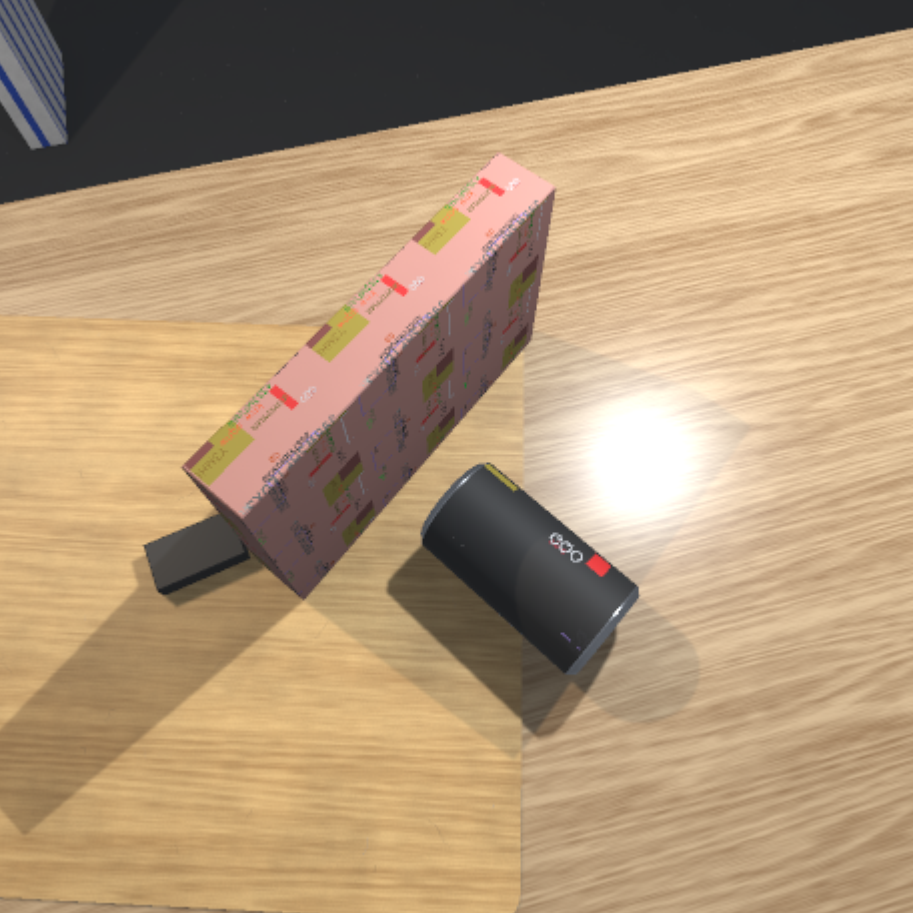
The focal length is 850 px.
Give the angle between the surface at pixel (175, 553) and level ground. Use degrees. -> 0 deg.
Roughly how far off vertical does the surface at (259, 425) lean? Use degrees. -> 90 deg.
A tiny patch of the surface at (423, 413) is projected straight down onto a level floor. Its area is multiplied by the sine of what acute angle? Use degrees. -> 0 deg.
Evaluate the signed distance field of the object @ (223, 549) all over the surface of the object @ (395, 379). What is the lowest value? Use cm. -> 0.6 cm.
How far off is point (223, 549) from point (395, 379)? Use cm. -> 18.6 cm.
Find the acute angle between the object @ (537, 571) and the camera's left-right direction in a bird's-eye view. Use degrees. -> 42 deg.
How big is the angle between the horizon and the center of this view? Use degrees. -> 69 deg.
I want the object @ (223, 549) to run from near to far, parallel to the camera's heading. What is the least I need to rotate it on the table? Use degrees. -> 65 deg.
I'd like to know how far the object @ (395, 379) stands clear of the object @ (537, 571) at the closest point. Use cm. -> 3.7 cm.
